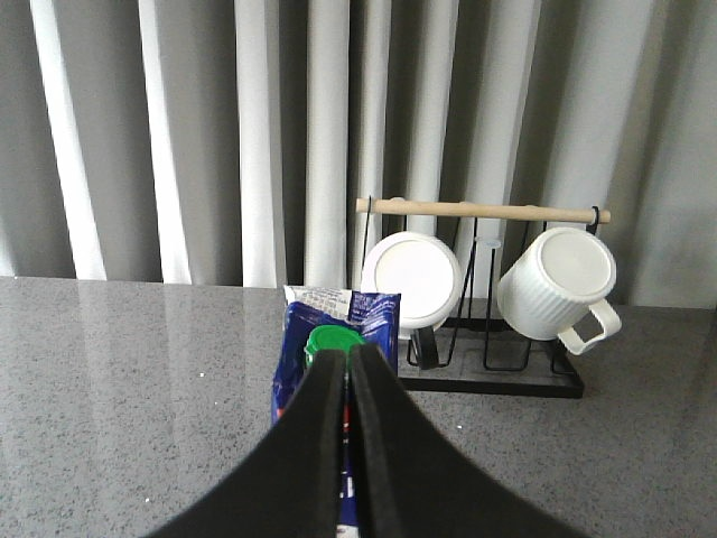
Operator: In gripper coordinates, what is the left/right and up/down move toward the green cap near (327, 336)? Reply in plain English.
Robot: You'd move 0.012 metres left and 0.061 metres down.
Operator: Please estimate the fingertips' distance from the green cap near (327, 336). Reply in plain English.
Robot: 0.148 metres away.
